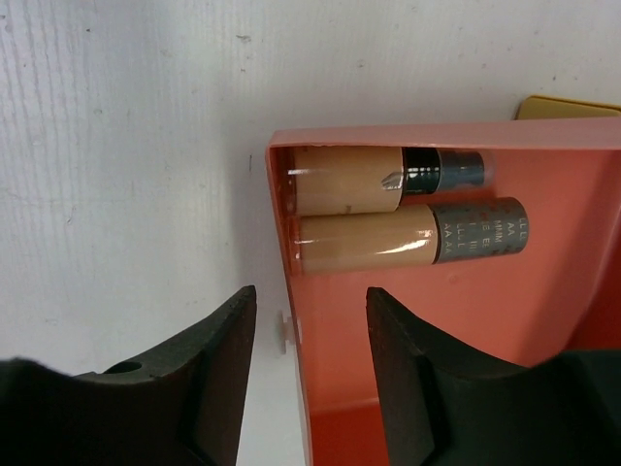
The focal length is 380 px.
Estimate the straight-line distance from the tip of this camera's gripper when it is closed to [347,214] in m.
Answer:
0.046

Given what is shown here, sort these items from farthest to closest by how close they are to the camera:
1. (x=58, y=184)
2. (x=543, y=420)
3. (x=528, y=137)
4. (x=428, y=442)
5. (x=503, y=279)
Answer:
(x=503, y=279), (x=58, y=184), (x=528, y=137), (x=428, y=442), (x=543, y=420)

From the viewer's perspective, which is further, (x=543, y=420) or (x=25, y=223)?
(x=25, y=223)

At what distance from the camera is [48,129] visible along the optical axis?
6.87 inches

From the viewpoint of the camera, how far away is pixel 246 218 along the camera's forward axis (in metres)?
0.228

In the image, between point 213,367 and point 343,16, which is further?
point 343,16

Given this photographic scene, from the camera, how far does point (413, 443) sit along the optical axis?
3.15 inches

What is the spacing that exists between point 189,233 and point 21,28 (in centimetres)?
11.6

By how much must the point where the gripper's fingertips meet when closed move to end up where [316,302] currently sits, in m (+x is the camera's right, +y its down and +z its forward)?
(0.003, 0.014, 0.066)

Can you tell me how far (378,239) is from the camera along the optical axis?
0.576 ft

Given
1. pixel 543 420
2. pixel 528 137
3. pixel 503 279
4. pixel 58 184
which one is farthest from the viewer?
pixel 503 279

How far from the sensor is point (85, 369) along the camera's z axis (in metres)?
0.237

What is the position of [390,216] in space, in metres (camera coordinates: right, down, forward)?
(0.035, -0.009, 0.177)

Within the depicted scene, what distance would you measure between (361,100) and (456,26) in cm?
6.9

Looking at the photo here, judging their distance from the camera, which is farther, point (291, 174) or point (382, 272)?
point (382, 272)

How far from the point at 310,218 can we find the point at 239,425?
0.091 meters

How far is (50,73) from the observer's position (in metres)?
0.166

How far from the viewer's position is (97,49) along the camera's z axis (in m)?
0.167

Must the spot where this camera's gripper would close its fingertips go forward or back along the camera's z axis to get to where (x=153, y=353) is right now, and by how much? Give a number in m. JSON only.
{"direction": "back", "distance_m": 0.065}

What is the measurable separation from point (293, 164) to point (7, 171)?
0.452 feet

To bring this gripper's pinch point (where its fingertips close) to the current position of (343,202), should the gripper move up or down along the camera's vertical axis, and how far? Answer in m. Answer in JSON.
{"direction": "up", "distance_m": 0.037}

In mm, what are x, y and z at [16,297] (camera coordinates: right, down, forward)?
(-161, 33, 203)

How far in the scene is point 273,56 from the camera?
19.2 cm

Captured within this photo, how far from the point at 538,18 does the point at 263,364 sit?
29.4cm

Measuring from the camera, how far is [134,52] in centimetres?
17.2

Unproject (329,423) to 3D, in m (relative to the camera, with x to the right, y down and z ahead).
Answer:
(0.009, 0.118, 0.238)

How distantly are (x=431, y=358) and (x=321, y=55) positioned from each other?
173 mm
